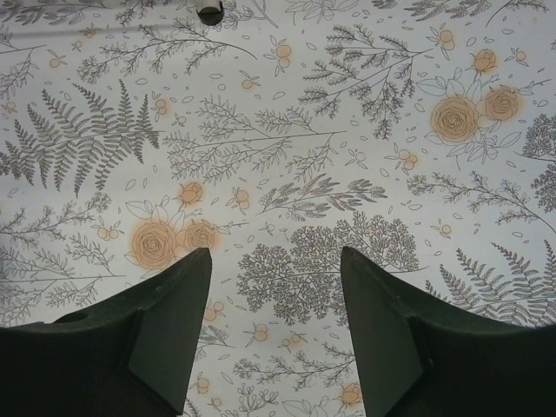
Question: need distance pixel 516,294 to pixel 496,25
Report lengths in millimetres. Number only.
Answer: 227

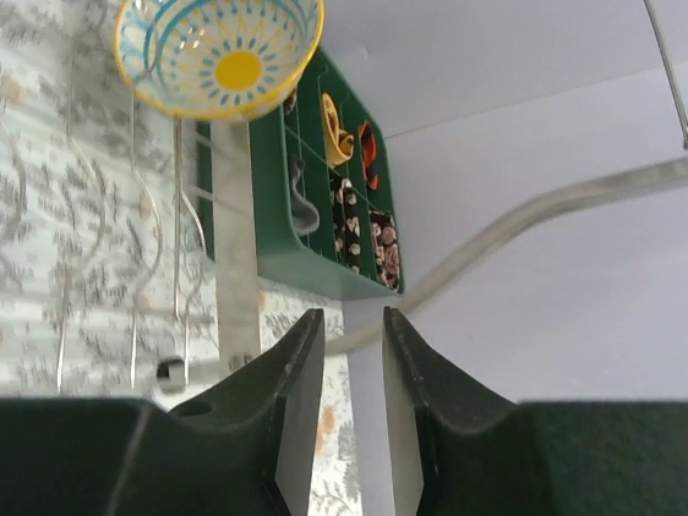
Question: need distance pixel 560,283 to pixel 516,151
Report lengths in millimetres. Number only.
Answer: 184

